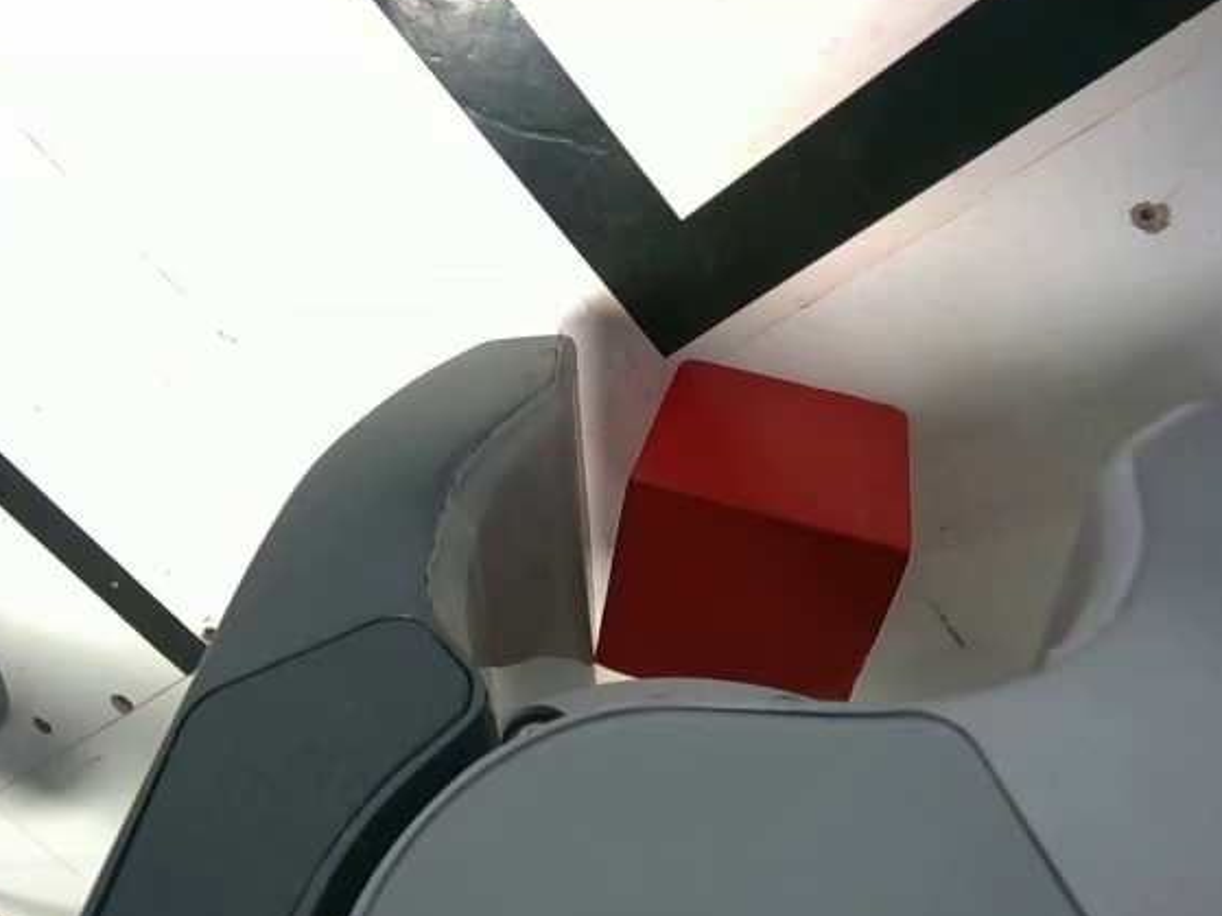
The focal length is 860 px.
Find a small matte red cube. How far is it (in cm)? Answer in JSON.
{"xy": [761, 532], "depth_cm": 11.7}
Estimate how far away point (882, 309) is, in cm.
13.9
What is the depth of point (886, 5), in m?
0.118
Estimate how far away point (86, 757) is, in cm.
30.5
